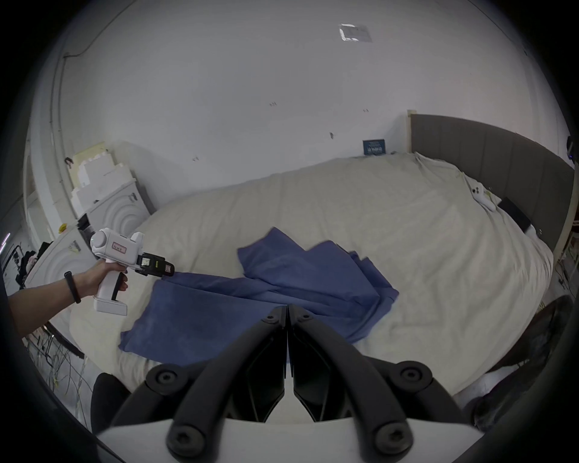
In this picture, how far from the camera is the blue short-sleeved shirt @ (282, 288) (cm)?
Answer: 30.5 cm
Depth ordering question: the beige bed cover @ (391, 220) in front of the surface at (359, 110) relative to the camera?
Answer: Yes
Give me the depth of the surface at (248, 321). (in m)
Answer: 0.259 m
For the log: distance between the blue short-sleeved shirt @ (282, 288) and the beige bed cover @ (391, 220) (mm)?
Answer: 349 mm
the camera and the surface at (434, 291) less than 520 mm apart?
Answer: Yes
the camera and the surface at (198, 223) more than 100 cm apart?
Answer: No
